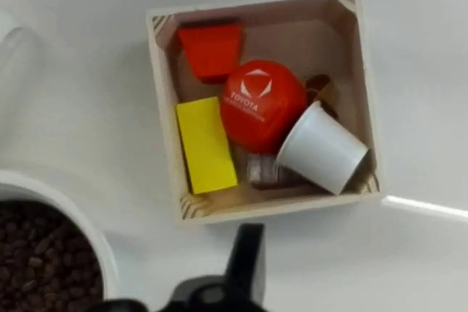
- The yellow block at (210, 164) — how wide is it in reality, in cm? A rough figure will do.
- Roughly 3 centimetres.
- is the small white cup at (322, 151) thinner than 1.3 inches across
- nope
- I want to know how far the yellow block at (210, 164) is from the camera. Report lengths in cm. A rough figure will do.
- 35 centimetres from the camera.
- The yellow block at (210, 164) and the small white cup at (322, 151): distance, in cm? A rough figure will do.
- It's about 8 centimetres.
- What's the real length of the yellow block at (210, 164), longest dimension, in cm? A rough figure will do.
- Somewhere around 6 centimetres.
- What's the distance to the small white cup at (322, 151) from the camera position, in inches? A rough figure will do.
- I'd estimate 13 inches.
